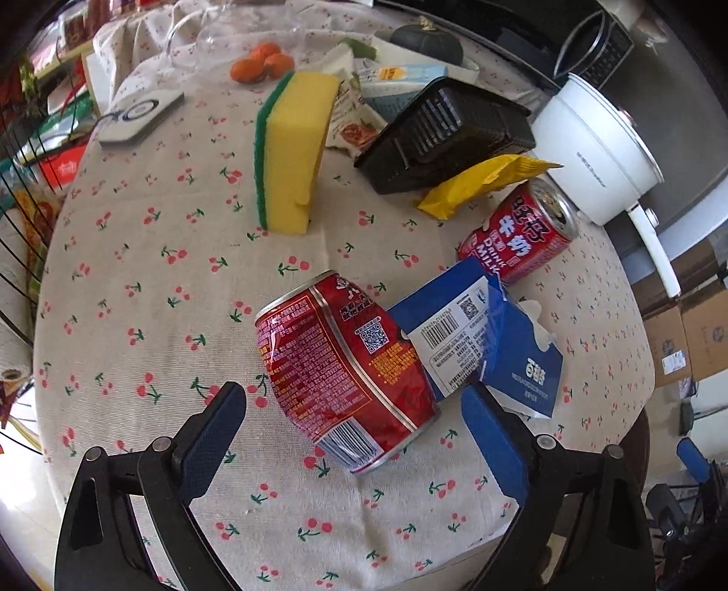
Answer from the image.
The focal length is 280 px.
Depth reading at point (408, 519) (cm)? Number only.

12.2

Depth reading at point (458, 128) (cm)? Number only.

11.9

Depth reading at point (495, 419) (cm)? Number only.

7.8

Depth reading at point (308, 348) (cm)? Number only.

10.9

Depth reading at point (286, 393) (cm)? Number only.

10.8

